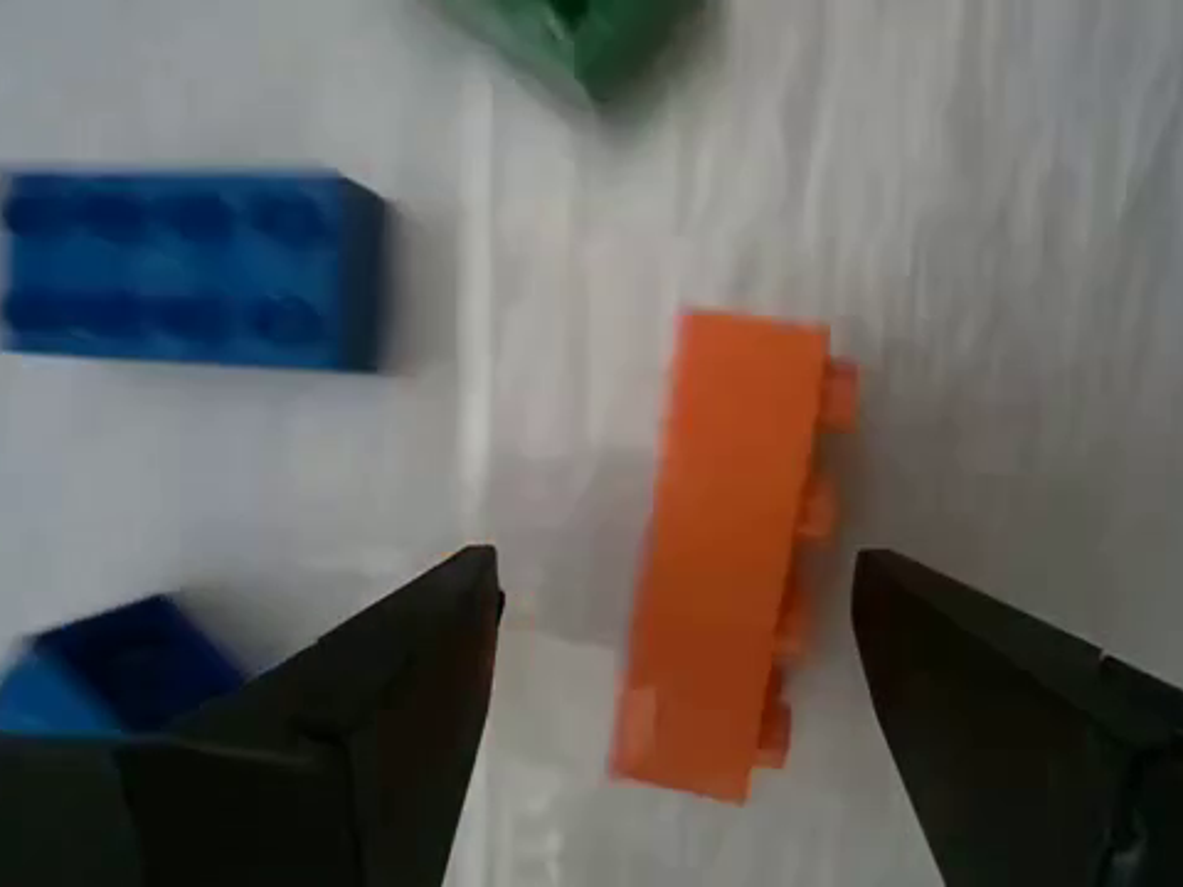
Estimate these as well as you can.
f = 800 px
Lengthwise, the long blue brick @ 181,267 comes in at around seven centimetres.
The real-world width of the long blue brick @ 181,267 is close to three centimetres.
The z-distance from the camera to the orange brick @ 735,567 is ten centimetres.
